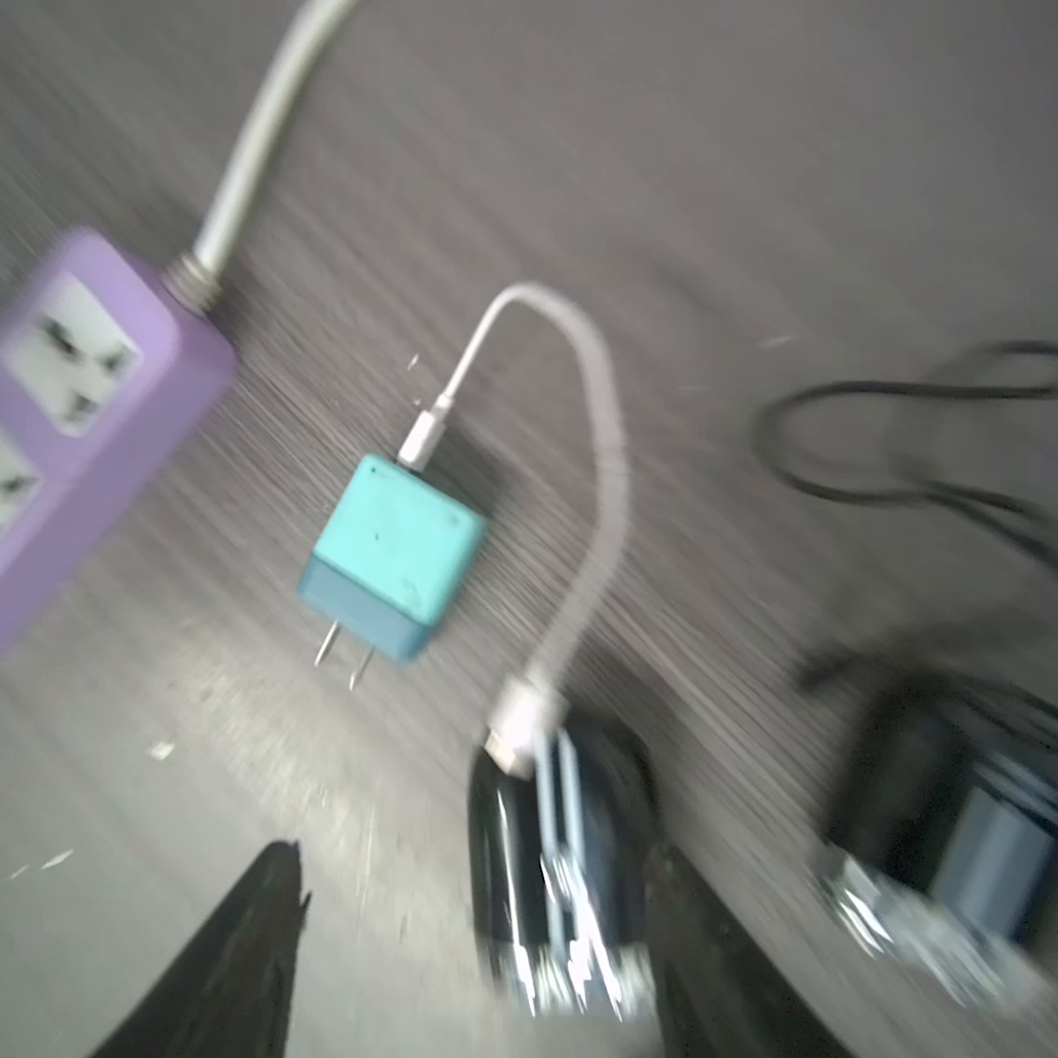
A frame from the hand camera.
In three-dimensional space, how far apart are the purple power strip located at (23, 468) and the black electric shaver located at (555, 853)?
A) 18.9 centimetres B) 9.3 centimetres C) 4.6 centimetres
A)
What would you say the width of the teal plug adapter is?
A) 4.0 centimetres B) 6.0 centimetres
A)
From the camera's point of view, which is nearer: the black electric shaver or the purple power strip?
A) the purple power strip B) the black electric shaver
B)
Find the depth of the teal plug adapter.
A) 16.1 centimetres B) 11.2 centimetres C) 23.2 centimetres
A)
